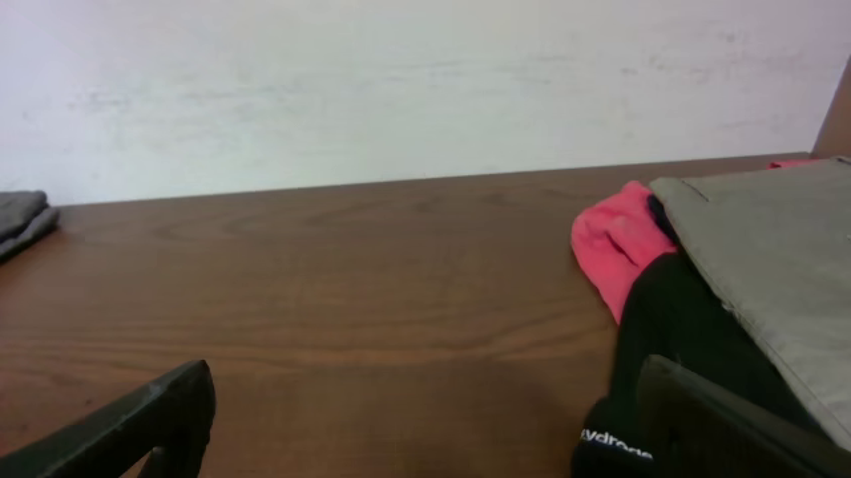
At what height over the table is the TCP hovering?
About 6.7 in
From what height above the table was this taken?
About 9.8 in
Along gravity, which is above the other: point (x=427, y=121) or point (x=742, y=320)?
Point (x=427, y=121)
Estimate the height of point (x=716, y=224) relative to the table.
About 1.5 in
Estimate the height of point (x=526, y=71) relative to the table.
About 5.5 in
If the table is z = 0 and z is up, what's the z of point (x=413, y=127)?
About 3.1 in
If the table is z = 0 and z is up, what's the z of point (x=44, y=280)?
About 0.0 in
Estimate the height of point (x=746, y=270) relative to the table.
About 1.3 in
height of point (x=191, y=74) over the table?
About 6.8 in
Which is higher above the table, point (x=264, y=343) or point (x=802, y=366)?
Point (x=802, y=366)
